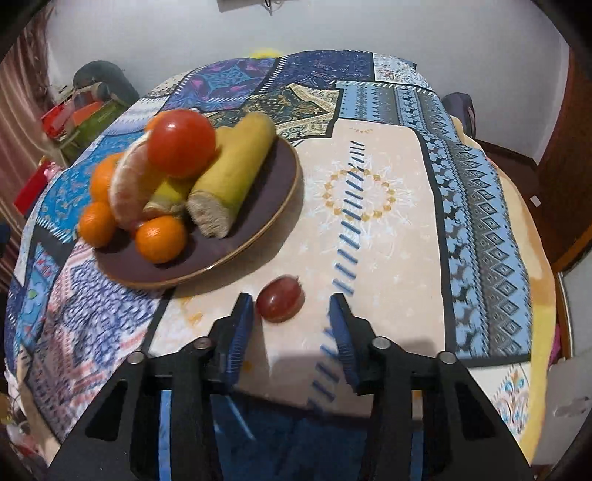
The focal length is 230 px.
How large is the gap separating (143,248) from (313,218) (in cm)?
11.4

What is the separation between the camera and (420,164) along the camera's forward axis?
0.168 metres

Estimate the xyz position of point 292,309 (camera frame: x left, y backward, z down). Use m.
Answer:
(-0.002, -0.116, 0.033)

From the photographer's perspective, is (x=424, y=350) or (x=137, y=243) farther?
(x=137, y=243)

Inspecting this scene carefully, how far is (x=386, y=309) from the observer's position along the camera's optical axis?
0.114 metres

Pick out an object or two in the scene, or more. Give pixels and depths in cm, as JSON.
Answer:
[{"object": "red grape", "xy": [279, 299], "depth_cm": 11.4}, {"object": "plate", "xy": [269, 192], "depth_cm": 15.5}]

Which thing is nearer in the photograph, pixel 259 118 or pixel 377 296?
pixel 377 296

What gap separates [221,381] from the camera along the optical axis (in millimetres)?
64

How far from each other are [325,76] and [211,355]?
427 mm

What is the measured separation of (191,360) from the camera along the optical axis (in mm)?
67

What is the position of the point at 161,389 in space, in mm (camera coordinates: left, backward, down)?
(47, -62, 53)

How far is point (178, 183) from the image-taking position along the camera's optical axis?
14.2 cm

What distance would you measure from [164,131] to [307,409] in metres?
0.176

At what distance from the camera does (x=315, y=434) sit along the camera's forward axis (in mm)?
83

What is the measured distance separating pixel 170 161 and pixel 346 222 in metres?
0.120

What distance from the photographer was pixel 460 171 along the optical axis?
159 mm

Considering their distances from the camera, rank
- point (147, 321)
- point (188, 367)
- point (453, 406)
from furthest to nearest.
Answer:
point (147, 321) > point (188, 367) > point (453, 406)

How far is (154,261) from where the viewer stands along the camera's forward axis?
0.416 ft
